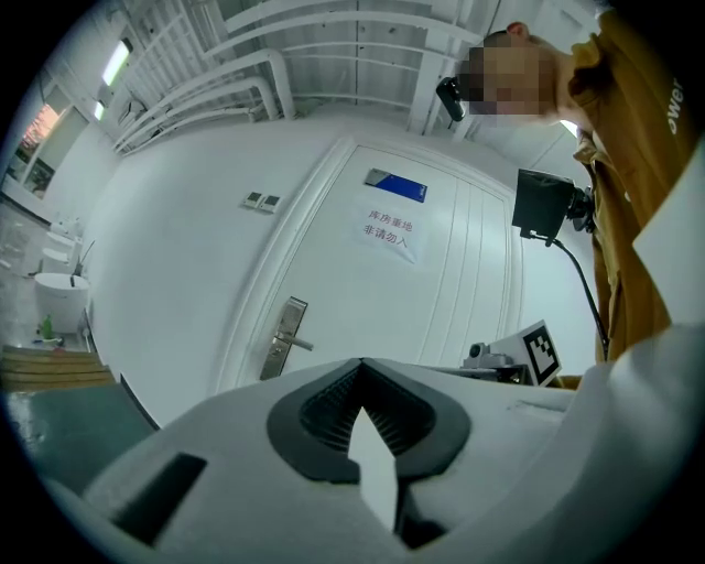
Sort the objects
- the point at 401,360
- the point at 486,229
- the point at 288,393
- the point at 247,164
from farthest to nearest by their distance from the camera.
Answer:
1. the point at 247,164
2. the point at 486,229
3. the point at 401,360
4. the point at 288,393

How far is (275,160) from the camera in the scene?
74.3 centimetres

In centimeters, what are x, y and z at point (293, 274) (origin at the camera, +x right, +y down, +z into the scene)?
(-23.0, -2.5, 60.7)

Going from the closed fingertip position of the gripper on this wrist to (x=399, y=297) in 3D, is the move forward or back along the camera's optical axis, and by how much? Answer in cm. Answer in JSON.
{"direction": "forward", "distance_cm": 47.8}

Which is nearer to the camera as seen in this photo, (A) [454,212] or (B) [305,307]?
(B) [305,307]

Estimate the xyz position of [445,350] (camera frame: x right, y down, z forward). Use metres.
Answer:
(0.339, 0.259, 0.547)

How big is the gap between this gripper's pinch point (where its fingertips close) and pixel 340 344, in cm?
47.6

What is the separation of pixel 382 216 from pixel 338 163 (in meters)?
0.380

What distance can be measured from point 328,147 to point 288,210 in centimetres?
47.5

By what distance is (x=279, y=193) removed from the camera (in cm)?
68.4

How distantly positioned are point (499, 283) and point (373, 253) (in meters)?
0.586

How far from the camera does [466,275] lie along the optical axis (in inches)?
24.00

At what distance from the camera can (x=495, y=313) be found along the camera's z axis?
1.893ft

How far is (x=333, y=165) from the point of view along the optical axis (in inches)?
28.25

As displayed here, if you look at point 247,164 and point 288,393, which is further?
point 247,164

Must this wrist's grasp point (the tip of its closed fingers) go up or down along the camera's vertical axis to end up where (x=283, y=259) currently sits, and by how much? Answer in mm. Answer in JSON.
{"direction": "up", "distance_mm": 139}

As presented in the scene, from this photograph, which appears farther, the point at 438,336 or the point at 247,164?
the point at 247,164

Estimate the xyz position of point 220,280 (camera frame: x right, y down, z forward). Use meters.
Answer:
(-0.566, -0.004, 0.596)

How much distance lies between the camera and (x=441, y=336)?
1.833ft

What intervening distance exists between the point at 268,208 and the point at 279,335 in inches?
21.46

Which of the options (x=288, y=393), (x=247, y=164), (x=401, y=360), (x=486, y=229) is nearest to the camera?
(x=288, y=393)

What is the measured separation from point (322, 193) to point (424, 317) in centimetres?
67.1

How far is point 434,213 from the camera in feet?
2.197

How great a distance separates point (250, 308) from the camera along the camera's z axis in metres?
0.563

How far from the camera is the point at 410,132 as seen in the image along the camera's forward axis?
2.659 feet

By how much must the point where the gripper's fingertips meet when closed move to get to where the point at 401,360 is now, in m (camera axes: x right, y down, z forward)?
(0.158, 0.226, 0.430)

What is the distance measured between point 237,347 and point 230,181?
0.870 metres
